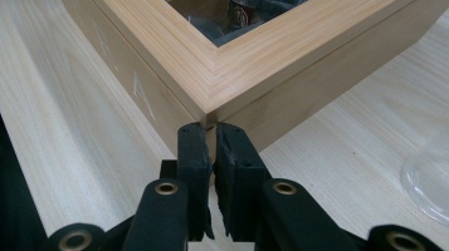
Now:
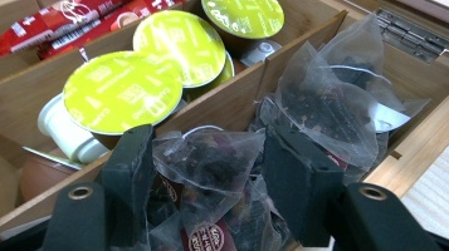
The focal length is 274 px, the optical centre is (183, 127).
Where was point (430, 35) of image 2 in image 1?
out of view
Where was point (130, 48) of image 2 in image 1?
out of view
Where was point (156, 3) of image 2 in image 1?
out of view
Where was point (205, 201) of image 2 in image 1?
[266, 18]
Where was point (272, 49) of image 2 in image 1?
out of view
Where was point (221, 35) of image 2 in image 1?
out of view
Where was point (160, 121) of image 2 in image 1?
out of view
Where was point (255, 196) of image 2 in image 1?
hidden
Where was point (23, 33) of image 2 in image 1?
out of view
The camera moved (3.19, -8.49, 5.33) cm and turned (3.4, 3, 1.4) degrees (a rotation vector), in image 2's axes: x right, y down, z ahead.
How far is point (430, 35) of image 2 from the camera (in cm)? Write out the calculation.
Match in image 1: out of view, so can't triangulate
Depth by eye ~ 14.0 cm
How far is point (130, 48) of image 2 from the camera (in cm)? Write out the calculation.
Match in image 1: out of view, so can't triangulate
Depth by eye ~ 16.1 cm
